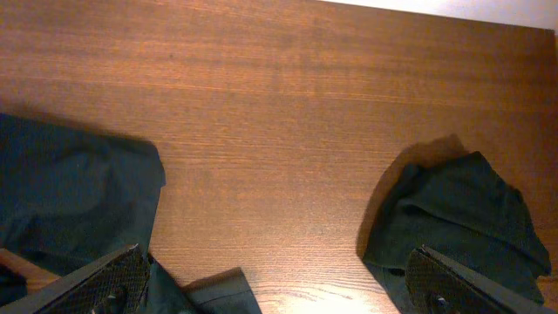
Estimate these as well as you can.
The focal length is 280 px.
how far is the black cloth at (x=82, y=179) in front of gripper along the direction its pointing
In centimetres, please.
Approximately 21.7 centimetres.

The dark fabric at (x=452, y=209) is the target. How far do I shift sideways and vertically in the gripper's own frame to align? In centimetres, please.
You'd move 22.4 centimetres to the right and 14.2 centimetres down.

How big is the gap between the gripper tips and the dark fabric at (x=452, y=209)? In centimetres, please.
Estimated at 35.1 centimetres.

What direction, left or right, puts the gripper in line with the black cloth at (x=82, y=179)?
Left!

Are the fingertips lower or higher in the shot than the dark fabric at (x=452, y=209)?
The fingertips are lower in the shot.

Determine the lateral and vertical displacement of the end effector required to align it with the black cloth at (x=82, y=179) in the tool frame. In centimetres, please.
In the gripper's frame, pointing the fingers straight at the black cloth at (x=82, y=179) calls for a shift of 23.1 centimetres to the left and 9.2 centimetres down.

